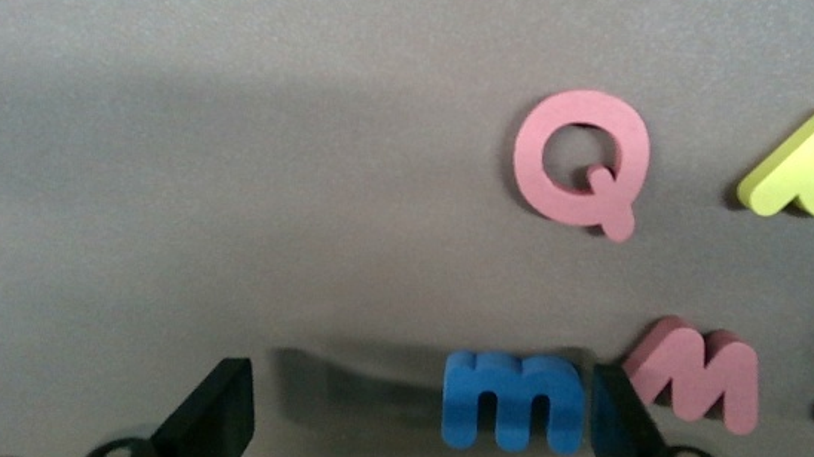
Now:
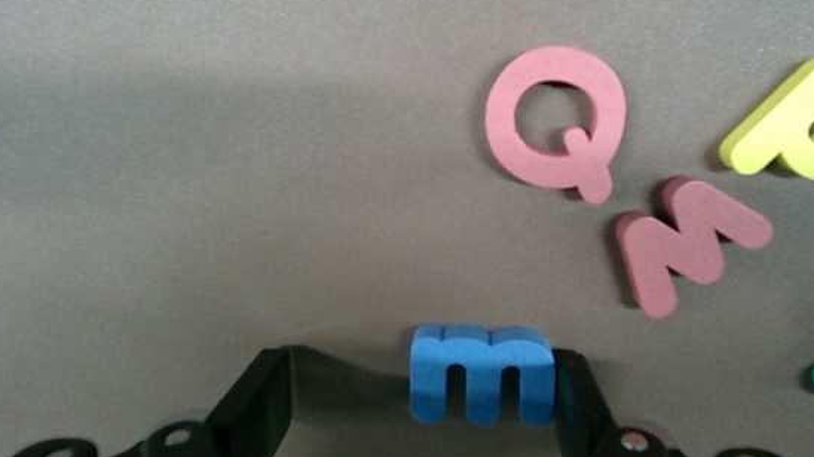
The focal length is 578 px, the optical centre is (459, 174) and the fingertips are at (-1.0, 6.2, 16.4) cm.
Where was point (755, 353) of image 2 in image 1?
[768, 385]
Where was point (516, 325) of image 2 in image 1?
[540, 352]
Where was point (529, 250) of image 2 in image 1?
[552, 282]
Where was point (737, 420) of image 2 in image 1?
[749, 449]
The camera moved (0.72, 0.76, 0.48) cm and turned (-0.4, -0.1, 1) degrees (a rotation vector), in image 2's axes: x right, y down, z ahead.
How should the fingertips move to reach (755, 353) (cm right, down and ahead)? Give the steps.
Match in image 1: (768, 385)
Lens distortion: small
Without the rotation = (768, 385) rotated by (0.4, 0.1, -1) degrees = (772, 375)
Parallax in y = 375 - 353 = 22 px
Pixels from centre = 375 - 174 = 201 px
Depth = (focal length × move down - pixels from centre × move ahead) / parallax = (578 × 0.76 - 201 × 0.48) / 22 = (439.28 - 96.48) / 22 = 342.8 / 22 = 15.6 cm
Right of the camera = (x - centre x) × depth / focal length = (755 - 459) × 15.6 / 578 = 8.0 cm
Down from the camera = (y - centre y) × depth / focal length = (353 - 174) × 15.6 / 578 = 4.8 cm
From the fingertips = (right, down, depth) - fingertips = (8.0, 4.8, 15.6) - (-1.0, 6.2, 16.4) = (9.0, -1.4, -0.8) cm
Between the fingers? no
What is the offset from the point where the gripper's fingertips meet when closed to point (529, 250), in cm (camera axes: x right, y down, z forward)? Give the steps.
Match in image 1: (552, 282)
Lens distortion: small
Without the rotation = (552, 282) rotated by (0.4, 0.1, -1) degrees = (555, 276)
Parallax in x = 555 - 529 = 26 px
Pixels from centre = 555 - 459 = 96 px
Depth = (focal length × move right - pixels from centre × move ahead) / parallax = (578 × 0.72 - 96 × 0.48) / 26 = (416.16 - 46.08) / 26 = 370.08 / 26 = 14.2 cm
Right of the camera = (x - centre x) × depth / focal length = (529 - 459) × 14.2 / 578 = 1.7 cm
Down from the camera = (y - centre y) × depth / focal length = (250 - 174) × 14.2 / 578 = 1.9 cm
From the fingertips = (right, down, depth) - fingertips = (1.7, 1.9, 14.2) - (-1.0, 6.2, 16.4) = (2.7, -4.3, -2.2) cm
Between the fingers? no
